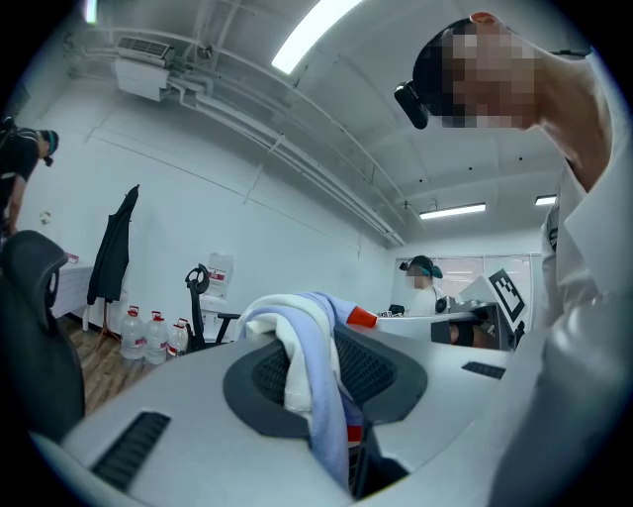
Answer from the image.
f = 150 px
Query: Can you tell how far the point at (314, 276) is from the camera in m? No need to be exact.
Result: ~2.4 metres
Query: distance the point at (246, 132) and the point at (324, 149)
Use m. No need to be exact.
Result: ~1.5 metres
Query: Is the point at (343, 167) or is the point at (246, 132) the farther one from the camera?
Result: The point at (343, 167)
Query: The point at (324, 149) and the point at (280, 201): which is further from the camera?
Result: The point at (324, 149)
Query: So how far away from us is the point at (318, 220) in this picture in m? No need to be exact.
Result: ~2.5 metres
